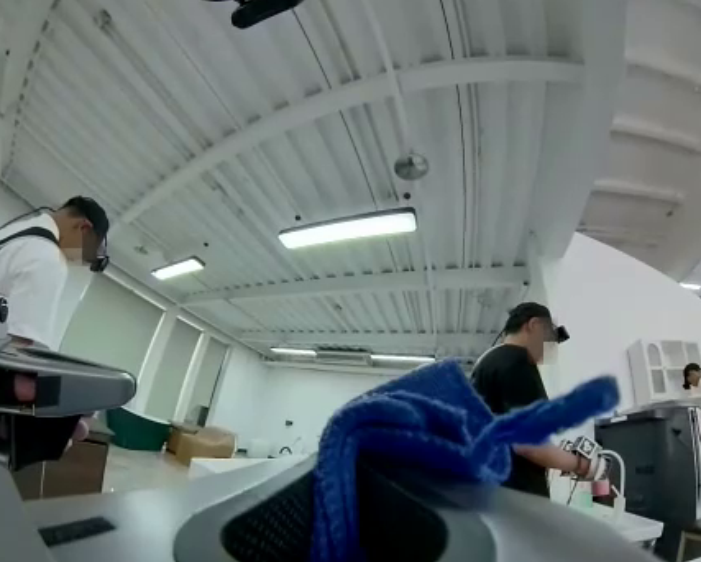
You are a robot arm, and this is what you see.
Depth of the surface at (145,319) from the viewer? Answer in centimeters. 389.3 cm
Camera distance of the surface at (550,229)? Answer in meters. 1.712 m
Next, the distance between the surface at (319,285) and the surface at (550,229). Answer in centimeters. 255.1 cm
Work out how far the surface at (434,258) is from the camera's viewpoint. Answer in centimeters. 259.4 cm
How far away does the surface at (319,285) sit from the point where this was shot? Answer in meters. 3.210 m
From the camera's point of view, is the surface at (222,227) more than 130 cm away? yes
